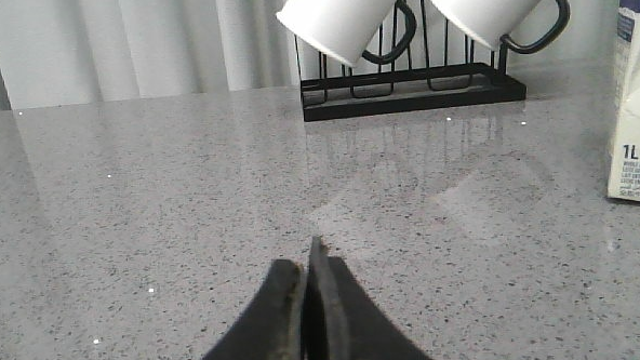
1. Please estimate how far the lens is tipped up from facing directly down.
67 deg.
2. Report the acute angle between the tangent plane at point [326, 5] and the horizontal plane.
85 deg.
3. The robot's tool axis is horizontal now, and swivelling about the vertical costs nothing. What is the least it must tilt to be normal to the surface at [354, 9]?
13 deg.
